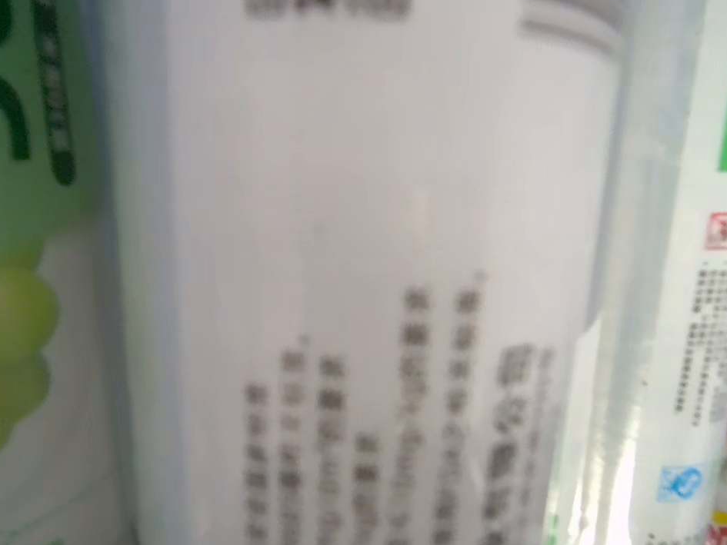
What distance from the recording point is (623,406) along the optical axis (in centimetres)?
11.6

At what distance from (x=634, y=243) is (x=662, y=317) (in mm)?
16

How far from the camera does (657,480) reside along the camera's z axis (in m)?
0.120

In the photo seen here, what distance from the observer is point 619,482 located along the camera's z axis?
0.118m

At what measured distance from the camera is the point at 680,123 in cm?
10.8

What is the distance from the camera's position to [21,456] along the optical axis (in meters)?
0.060

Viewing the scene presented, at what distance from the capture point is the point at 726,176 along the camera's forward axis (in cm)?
11.1

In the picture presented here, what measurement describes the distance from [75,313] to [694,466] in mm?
131

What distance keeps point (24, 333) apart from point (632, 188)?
0.110 metres

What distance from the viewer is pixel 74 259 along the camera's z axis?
63mm

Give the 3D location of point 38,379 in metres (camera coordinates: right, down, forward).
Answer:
(-0.041, 0.013, 0.060)

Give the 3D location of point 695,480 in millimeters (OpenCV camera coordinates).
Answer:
(75, 45, 123)

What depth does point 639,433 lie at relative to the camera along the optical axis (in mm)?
117

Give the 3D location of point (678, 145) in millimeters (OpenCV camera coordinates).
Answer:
(60, -22, 108)

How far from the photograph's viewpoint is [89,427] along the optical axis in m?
0.066
